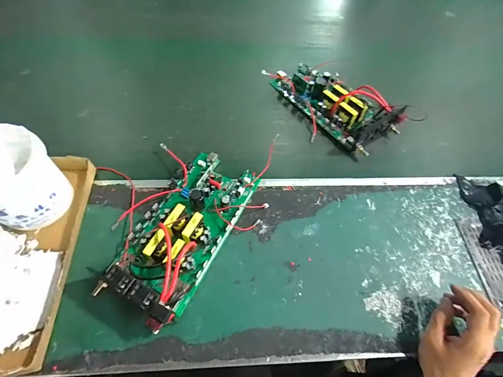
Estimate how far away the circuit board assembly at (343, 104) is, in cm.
59.3
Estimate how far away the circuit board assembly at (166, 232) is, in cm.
42.7
